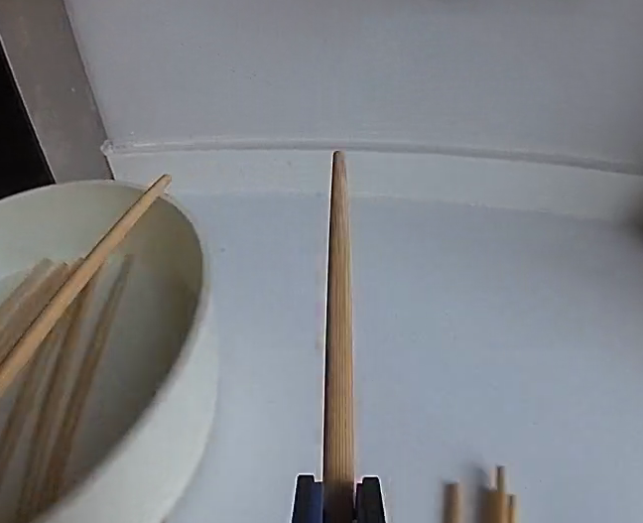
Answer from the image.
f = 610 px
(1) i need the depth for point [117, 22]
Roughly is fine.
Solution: Estimated at 17 in.
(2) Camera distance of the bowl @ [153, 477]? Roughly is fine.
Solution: Maybe 9 in.
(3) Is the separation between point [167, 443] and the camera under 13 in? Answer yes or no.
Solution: yes
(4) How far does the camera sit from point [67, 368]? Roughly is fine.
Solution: About 13 in from the camera.
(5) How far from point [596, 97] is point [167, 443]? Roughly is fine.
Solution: Around 13 in.
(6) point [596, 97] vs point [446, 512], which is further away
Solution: The more distant is point [596, 97].
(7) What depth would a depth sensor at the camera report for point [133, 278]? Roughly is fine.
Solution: Depth: 15 in.
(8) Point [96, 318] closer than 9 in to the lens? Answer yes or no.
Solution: no
